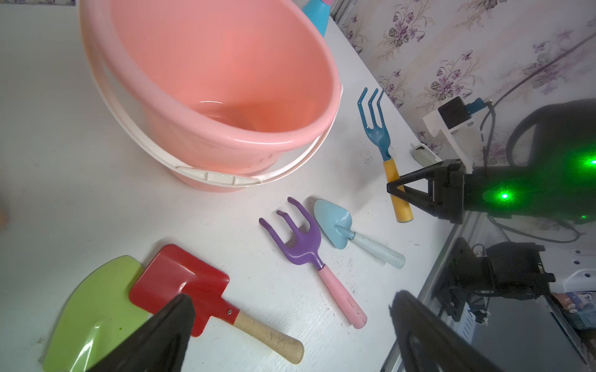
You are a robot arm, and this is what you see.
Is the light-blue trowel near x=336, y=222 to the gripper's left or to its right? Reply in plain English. That's right.
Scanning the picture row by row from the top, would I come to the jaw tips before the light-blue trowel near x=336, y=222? No.
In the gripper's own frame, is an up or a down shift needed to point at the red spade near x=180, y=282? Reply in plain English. In the gripper's frame, pointing straight at the red spade near x=180, y=282 requires the gripper to move down.
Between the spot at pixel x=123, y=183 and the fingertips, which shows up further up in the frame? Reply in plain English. In the frame, the spot at pixel x=123, y=183 appears further up.
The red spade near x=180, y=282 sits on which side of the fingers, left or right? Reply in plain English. Left, I think.
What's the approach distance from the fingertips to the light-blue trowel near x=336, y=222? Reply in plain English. It's 243 mm.
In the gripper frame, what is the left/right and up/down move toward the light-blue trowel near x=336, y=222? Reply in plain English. Go 75 mm to the right and 140 mm down.
